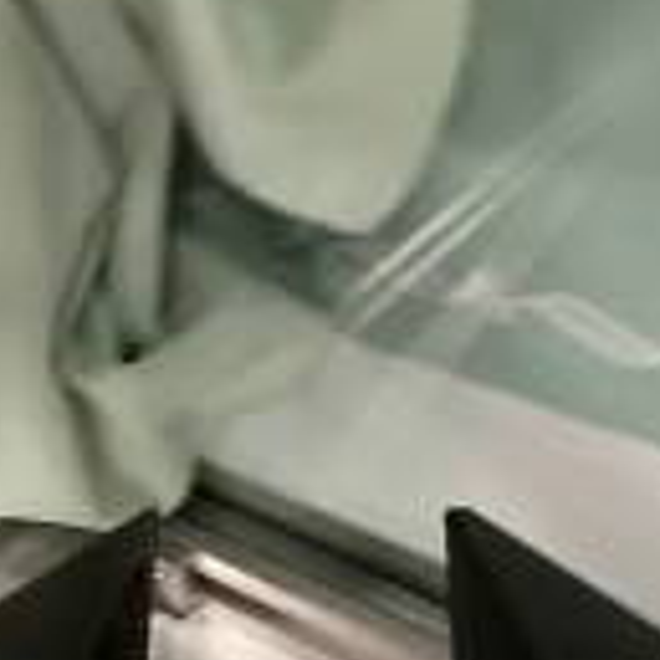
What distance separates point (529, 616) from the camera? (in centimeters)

15.3

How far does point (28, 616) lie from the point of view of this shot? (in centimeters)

14.6

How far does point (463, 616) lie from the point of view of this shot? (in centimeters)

18.2

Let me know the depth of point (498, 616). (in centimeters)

16.4

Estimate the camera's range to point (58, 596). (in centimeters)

15.4

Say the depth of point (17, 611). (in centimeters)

14.8

